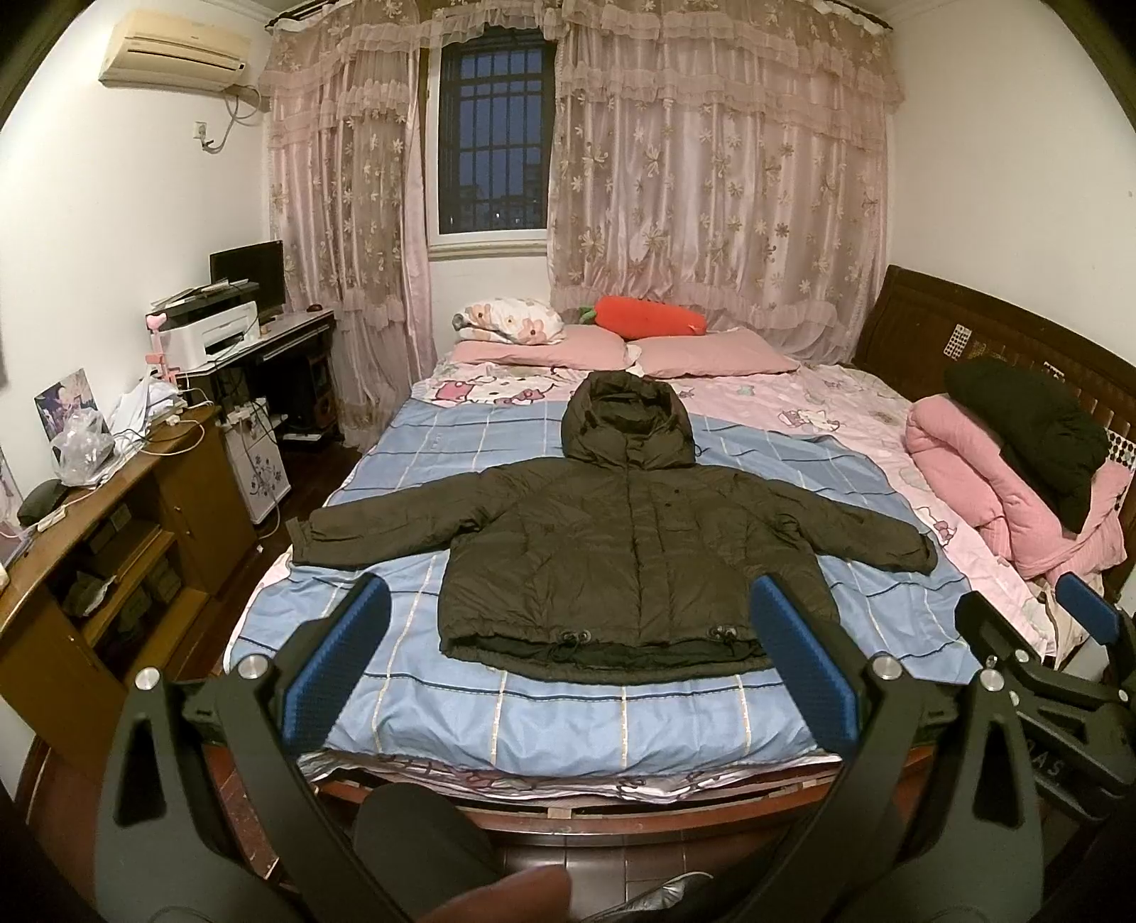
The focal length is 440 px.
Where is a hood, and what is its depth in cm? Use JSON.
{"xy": [621, 418], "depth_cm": 104.9}
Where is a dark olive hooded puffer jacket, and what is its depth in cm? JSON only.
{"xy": [613, 562], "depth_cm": 68.1}
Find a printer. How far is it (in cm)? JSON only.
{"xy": [211, 321], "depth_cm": 110.9}
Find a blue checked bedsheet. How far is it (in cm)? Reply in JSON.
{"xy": [419, 703], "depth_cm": 45.6}
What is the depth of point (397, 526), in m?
0.737
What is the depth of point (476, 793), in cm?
49.6
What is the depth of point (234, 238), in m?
1.443
